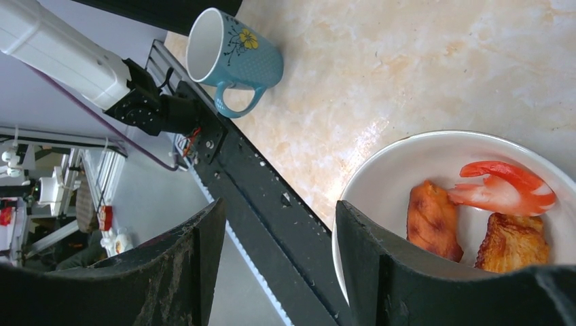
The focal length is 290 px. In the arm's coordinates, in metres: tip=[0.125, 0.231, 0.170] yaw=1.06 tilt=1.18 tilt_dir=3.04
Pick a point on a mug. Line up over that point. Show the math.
Mug: at (234, 61)
Where the gripper would land: (395, 205)
Error right in the image ≈ -0.143 m
Error up in the image ≈ 0.156 m
Image right, in the arm's axes = (cos(yaw), sin(yaw)) = (cos(1.06), sin(1.06)) = (0.489, 0.872)
Image up, in the arm's axes = (-sin(yaw), cos(yaw)) = (-0.872, 0.489)
Move = error right · image right + error up · image up = -0.143 · (0.489, 0.872) + 0.156 · (-0.872, 0.489) = (-0.206, -0.048) m
Goal = tip + move = (0.125, 0.231) + (-0.206, -0.048) = (-0.081, 0.183) m
Length of the move = √((-0.206)² + (-0.048)²) = 0.212 m
Lined up to begin with (within 0.02 m)? 0.212 ≥ 0.02, so no
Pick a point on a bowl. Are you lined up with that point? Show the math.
Bowl: at (428, 156)
Where the gripper would land: (395, 205)
Error right in the image ≈ 0.039 m
Error up in the image ≈ 0.035 m
Image right, in the arm's axes = (cos(yaw), sin(yaw)) = (cos(1.06), sin(1.06)) = (0.489, 0.872)
Image up, in the arm's axes = (-sin(yaw), cos(yaw)) = (-0.872, 0.489)
Move = error right · image right + error up · image up = 0.039 · (0.489, 0.872) + 0.035 · (-0.872, 0.489) = (-0.011, 0.051) m
Goal = tip + move = (0.125, 0.231) + (-0.011, 0.051) = (0.114, 0.282) m
Length of the move = √((-0.011)² + 0.051²) = 0.052 m
Lined up (within 0.02 m)? 0.052 ≥ 0.02, so no
